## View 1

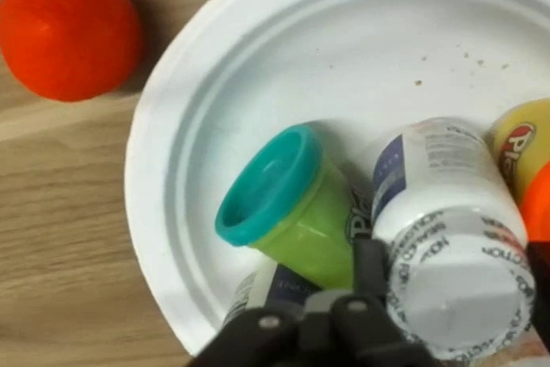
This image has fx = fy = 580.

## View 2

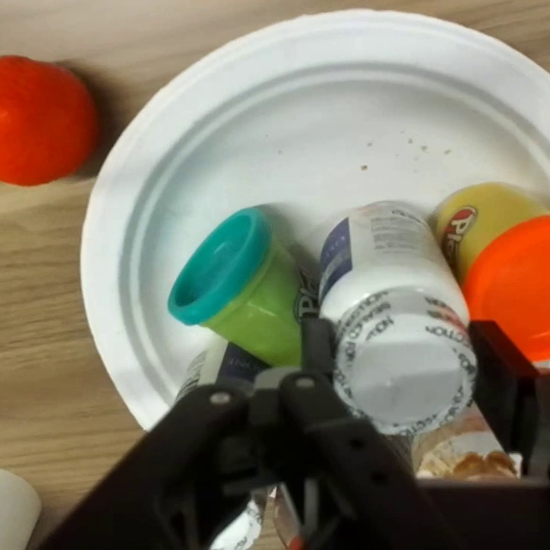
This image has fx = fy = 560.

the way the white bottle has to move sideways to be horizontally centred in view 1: left.
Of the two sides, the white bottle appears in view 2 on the right.
